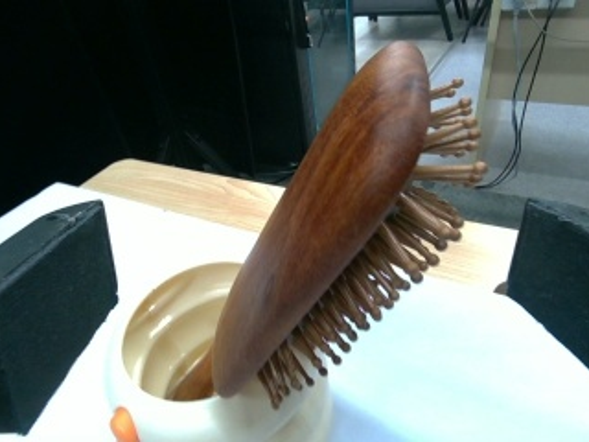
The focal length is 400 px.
> Relative to the spot at pixel (142, 332), how far back does the spot at pixel (466, 345) sit?
A. 5.6 in
B. 2.7 in
B. 2.7 in
> So how far away from us is the spot at pixel (46, 80) in this picture?
A. 41.6 in
B. 22.0 in
C. 11.6 in
D. 6.1 in
A. 41.6 in
> What's the depth to the spot at pixel (396, 118)?
A. 3.3 in
B. 0.9 in
C. 1.7 in
D. 6.2 in
A. 3.3 in
